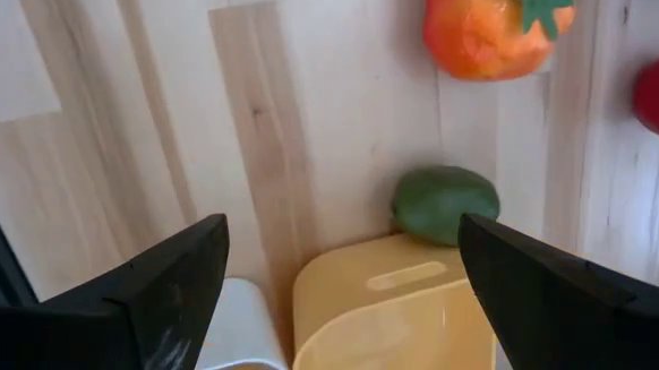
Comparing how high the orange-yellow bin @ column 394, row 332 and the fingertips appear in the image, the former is lower.
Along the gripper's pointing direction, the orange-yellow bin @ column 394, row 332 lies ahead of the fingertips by 132 millimeters.
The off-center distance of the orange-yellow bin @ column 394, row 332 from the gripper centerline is 56 millimeters right.
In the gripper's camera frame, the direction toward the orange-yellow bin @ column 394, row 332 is down.
